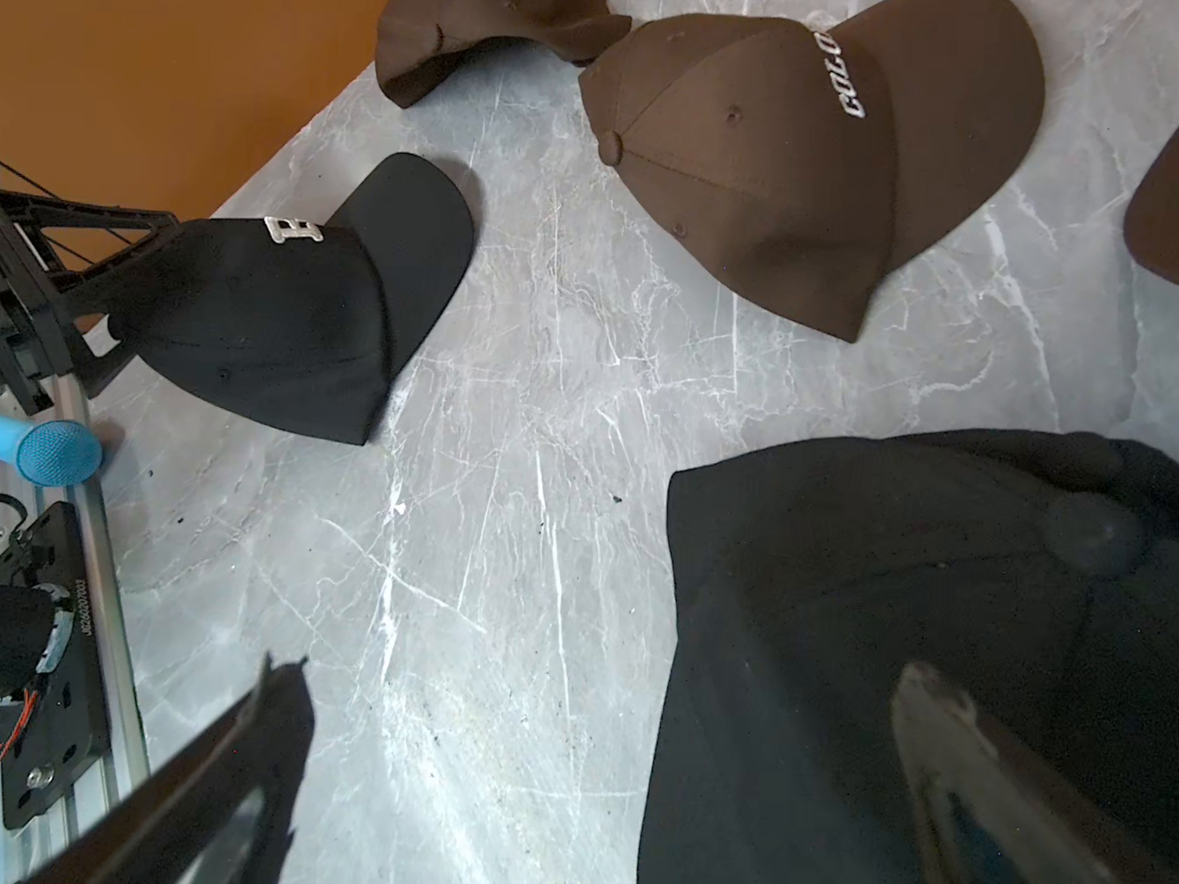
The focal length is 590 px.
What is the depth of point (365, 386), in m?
0.389
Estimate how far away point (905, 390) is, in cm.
28.0
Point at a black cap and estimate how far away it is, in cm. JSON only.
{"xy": [281, 315], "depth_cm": 38.4}
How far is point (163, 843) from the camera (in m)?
0.065
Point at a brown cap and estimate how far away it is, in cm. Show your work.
Pixel: (809, 149)
Opposite edges: (733, 16), (954, 226)
Size in pixels = √((954 - 733)² + (226 - 16)²) = 305 px
True size ≈ 14.9 cm
Distance = focal length · true size / size in pixels = 590 · 14.9 / 305 = 28.8 cm
